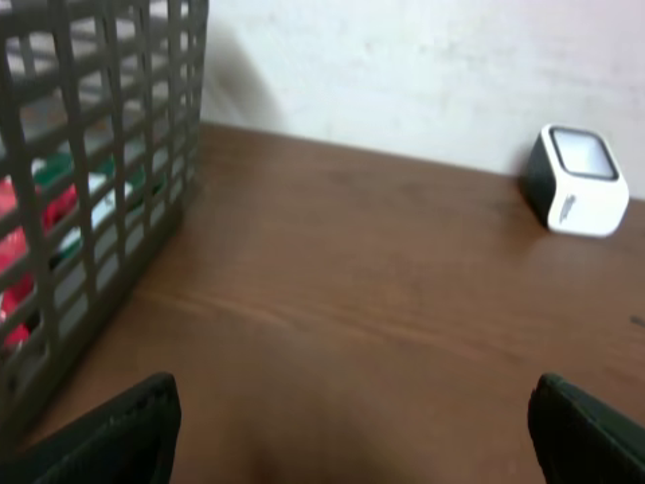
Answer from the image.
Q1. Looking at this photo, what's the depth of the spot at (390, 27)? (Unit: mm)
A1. Approximately 519 millimetres.

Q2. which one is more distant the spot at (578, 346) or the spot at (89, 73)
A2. It's the spot at (578, 346).

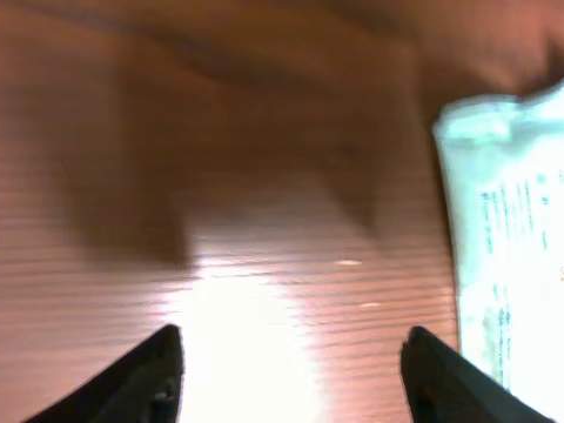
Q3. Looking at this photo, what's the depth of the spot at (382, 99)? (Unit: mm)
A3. Approximately 108 millimetres.

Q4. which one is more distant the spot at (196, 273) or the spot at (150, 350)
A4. It's the spot at (196, 273).

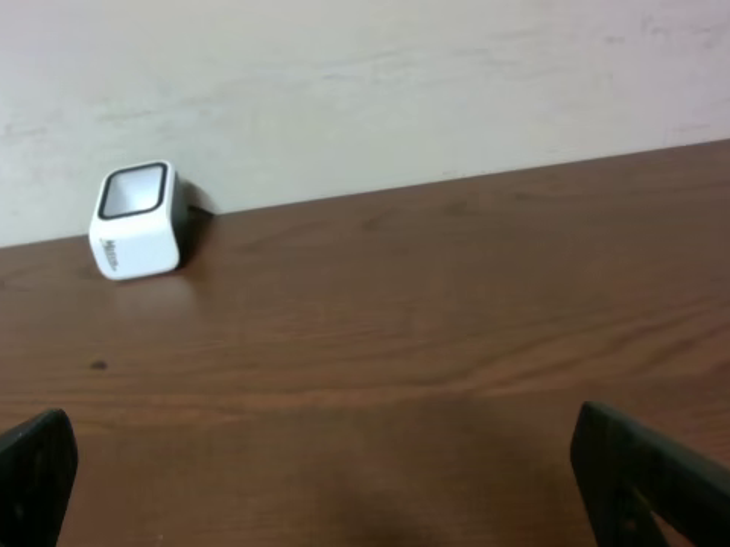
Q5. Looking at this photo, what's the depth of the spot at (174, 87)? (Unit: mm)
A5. Approximately 534 millimetres.

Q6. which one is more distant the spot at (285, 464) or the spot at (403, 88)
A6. It's the spot at (403, 88).

